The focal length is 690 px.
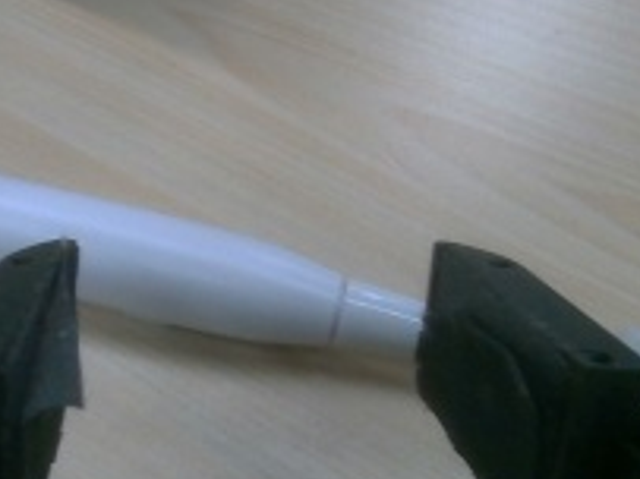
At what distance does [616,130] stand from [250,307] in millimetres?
135

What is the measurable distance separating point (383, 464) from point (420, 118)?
10.9 cm

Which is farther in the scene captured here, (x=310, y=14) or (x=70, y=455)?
(x=310, y=14)

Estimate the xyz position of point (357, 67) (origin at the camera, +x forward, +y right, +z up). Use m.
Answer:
(0.228, 0.011, 0.056)

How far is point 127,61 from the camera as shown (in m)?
0.22

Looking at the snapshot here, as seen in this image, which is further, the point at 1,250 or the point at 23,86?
the point at 23,86

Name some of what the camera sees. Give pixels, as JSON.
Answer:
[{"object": "toothbrush", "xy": [42, 234]}]

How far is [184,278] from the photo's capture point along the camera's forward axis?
0.15 m

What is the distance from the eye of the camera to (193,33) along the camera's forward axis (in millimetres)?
230

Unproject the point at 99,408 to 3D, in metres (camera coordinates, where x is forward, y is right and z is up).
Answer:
(0.150, -0.050, -0.039)

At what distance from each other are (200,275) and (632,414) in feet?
0.32

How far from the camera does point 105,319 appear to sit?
0.536 feet

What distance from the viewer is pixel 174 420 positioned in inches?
5.97

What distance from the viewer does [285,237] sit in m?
0.19

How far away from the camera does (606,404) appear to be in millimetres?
75

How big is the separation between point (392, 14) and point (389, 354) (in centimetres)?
13.7

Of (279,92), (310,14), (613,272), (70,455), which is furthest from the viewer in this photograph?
(310,14)

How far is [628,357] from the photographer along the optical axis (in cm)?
7.7
